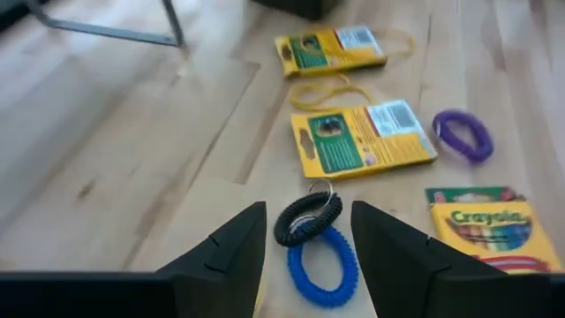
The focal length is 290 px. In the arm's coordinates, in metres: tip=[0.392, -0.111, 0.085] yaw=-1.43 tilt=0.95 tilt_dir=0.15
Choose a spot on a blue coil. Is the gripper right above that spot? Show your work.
Blue coil: pixel (327, 299)
Spot straight below the gripper: (302, 272)
Error right in the picture ≈ 0.015 m
Error up in the picture ≈ -0.015 m
Picture right, in the arm's axes = (cos(yaw), sin(yaw)) = (cos(-1.43), sin(-1.43)) = (0.140, -0.990)
Picture up, in the arm's axes = (-sin(yaw), cos(yaw)) = (0.990, 0.140)
Move = error right · picture right + error up · picture up = 0.015 · (0.140, -0.990) + (-0.015) · (0.990, 0.140) = (-0.013, -0.017) m
Goal = tip + move = (0.392, -0.111) + (-0.013, -0.017) = (0.379, -0.128) m
Length of the move = √((-0.013)² + (-0.017)²) = 0.021 m
Lined up (within 0.02 m)? 0.021 ≥ 0.02, so no
